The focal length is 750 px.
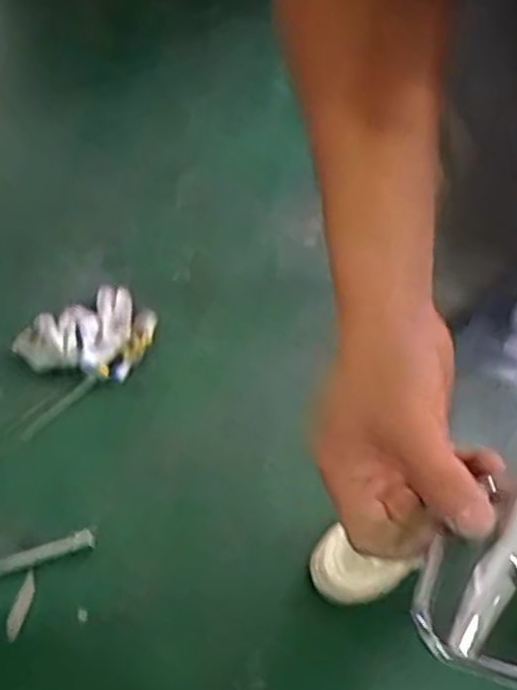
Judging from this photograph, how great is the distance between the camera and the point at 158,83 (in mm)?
1602

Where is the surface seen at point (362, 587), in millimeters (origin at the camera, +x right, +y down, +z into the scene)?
(126, 294, 883)

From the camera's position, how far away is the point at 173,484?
103.2 cm

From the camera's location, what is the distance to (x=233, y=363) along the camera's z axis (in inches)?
44.74

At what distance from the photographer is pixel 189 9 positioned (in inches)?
67.53

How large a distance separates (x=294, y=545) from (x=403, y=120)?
2.502ft

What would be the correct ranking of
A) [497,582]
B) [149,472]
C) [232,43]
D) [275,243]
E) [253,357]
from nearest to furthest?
[497,582], [149,472], [253,357], [275,243], [232,43]

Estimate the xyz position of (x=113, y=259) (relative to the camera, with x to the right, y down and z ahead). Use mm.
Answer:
(-249, -142, 1321)

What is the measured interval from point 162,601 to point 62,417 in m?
0.318

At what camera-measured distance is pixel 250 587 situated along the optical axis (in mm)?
1019

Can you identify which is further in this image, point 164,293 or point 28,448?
point 164,293

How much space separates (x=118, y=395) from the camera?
1142mm

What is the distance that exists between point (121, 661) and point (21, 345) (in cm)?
51.9

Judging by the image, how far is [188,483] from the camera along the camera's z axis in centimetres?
104.2

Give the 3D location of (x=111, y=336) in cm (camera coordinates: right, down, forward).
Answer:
(-23.3, -1.1, 120.1)

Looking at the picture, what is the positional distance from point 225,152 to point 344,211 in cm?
120.4

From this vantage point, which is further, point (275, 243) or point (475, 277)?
point (275, 243)

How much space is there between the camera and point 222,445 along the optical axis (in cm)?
107.6

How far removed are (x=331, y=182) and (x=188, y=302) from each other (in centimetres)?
94.3

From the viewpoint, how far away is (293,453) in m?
1.109

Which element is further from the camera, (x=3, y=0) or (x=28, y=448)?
(x=3, y=0)

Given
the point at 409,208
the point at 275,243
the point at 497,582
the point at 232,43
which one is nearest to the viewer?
the point at 497,582

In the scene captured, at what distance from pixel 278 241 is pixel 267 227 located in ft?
0.116
